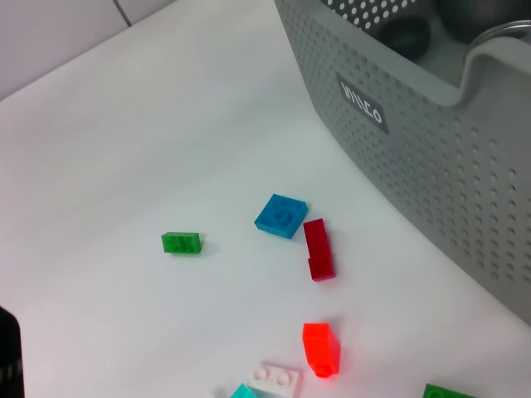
(1) Width across the dark red block at pixel <319, 249>, please. Use inches.
Solution: approx. 0.6 inches
(2) Width across the blue block at pixel <280, 215>, please. Use inches.
Solution: approx. 1.3 inches
(3) Quick one: the blue block at pixel <280, 215> or the bin, which is farther out from the camera?
Solution: the blue block
